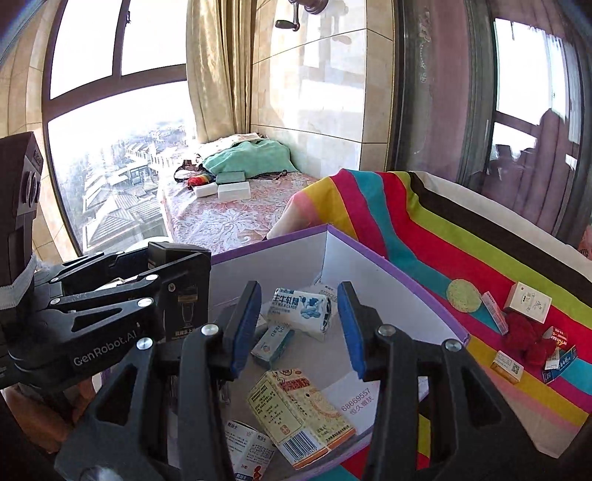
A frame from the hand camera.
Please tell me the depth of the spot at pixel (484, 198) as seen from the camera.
34 cm
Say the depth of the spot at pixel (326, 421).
15 cm
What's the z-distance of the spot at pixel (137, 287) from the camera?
9 cm
